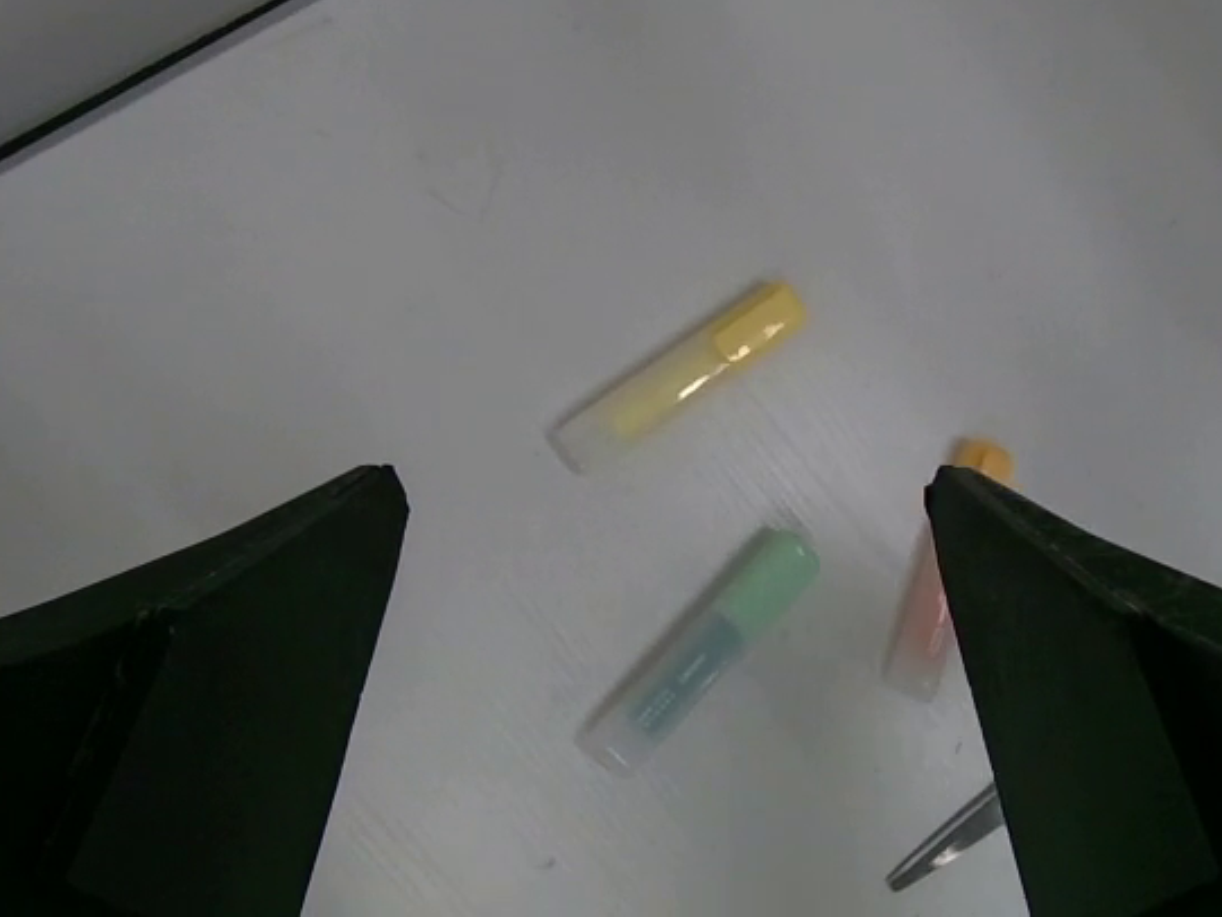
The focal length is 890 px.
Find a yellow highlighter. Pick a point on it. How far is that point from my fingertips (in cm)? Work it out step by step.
Where the fingertips would meet: at (665, 484), depth ≈ 14.9 cm
Yellow highlighter: at (766, 317), depth ≈ 37.4 cm
Ahead = object depth − fingertip depth = 37.4 − 14.9 = 22.5 cm
Right of the fingertips ≈ 3.4 cm
Down from the fingertips ≈ -4.6 cm
Total distance = √(ahead² + right² + down²) = √(22.5² + 3.4² + (-4.6)²) = 23.2 cm
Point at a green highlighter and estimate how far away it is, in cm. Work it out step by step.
Location: (775, 568)
Opposite edges: (603, 764), (801, 538)
Span in the image = √((801 − 603)² + (764 − 538)²) = 300 px
True span ≈ 11.9 cm
Distance from the camera = focal length × true span ÷ span in the image = 890 × 11.9 ÷ 300 = 35.3 cm
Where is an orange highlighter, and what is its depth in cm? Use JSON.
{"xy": [922, 640], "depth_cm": 38.8}
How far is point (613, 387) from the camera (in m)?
0.36
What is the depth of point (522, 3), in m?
0.37
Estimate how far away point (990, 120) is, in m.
0.43
